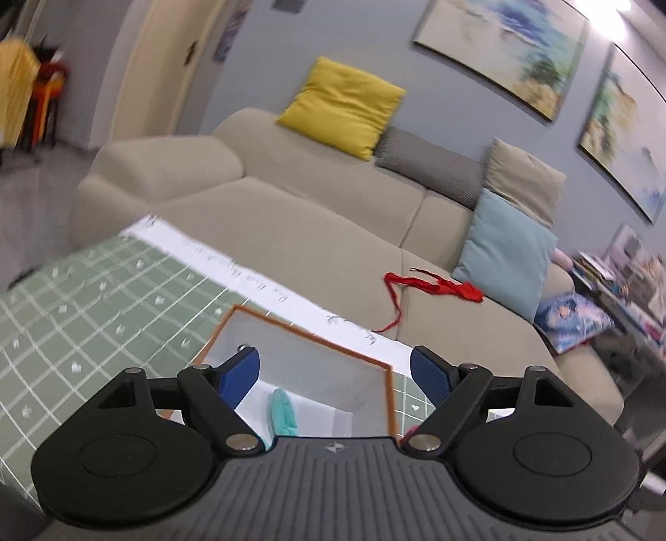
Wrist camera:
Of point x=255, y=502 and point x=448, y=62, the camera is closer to point x=255, y=502.
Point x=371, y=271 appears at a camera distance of eighty-seven centimetres.
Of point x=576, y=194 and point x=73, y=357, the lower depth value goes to point x=73, y=357.
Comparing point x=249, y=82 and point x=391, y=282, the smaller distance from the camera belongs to point x=391, y=282.
